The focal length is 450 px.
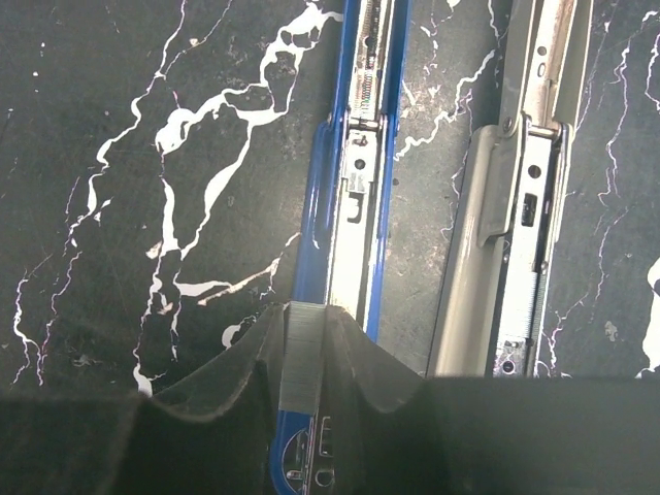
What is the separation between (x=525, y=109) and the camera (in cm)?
16.9

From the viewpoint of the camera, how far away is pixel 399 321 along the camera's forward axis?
18.4cm

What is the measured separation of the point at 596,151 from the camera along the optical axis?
0.644 ft

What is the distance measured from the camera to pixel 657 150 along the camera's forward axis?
0.199m

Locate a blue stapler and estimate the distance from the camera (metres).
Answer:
(357,154), 0.160 metres

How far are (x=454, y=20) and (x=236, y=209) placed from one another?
123 mm

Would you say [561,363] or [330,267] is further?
[561,363]

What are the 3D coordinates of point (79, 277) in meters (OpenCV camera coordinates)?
(-0.099, 0.012, 0.172)

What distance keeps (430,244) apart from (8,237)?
0.170 metres

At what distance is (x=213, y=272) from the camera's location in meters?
0.177

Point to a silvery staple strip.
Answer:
[301,356]

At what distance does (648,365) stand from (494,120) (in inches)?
4.82

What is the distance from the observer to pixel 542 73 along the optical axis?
0.561 feet

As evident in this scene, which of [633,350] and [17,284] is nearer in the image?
[17,284]

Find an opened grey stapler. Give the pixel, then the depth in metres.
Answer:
(517, 206), 0.161 metres

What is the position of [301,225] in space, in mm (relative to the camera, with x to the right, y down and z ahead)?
(-12, -9, 182)

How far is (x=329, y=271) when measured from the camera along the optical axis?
0.510 feet

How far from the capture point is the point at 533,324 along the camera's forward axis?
0.527 feet

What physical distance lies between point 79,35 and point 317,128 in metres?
0.104
